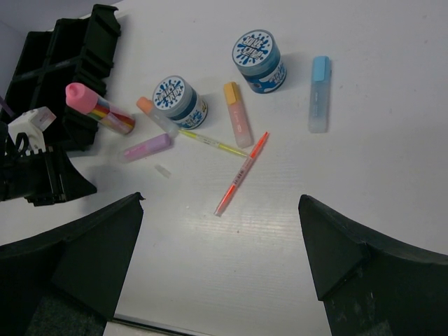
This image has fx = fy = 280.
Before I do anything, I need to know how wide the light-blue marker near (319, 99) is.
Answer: 2.4 centimeters
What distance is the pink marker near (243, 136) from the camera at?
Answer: 41.7 centimeters
